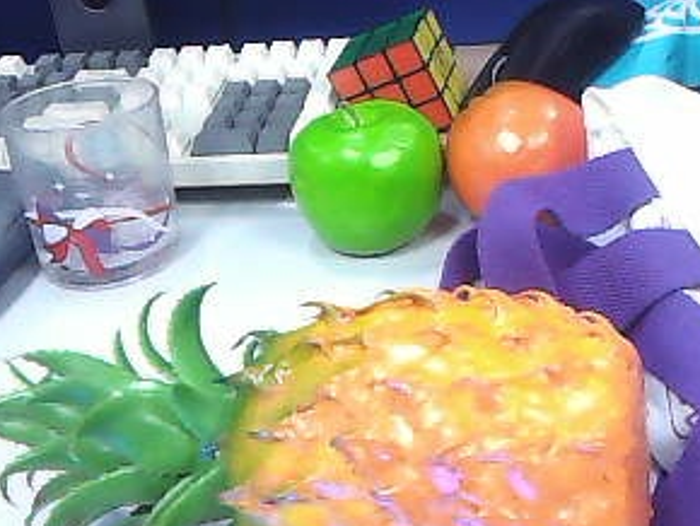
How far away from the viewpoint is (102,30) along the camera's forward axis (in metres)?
0.745

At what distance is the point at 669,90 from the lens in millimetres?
531

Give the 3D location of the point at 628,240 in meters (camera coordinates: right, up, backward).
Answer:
(0.108, 0.009, -0.421)

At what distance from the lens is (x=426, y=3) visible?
0.743 metres

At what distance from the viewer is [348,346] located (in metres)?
0.317

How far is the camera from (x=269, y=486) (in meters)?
0.319

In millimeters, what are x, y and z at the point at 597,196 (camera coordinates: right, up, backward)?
(103, 27, -450)

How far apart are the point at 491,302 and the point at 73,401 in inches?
5.71

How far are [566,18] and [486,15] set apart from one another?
135 mm

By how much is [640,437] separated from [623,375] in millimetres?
19

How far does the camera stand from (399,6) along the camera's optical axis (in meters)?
0.745

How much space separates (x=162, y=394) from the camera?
1.166ft

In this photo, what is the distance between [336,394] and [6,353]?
0.262 meters

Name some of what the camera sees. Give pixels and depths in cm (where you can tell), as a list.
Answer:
- colorful puzzle cube (401, 61): 61.8 cm
- pineapple (447, 457): 29.9 cm
- glossy green apple (365, 174): 53.7 cm
- smooth round orange fruit (515, 138): 52.8 cm
- small clear glass cup (88, 179)

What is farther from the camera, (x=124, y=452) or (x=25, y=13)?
(x=25, y=13)

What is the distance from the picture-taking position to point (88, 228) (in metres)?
0.553

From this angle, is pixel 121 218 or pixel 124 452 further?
pixel 121 218
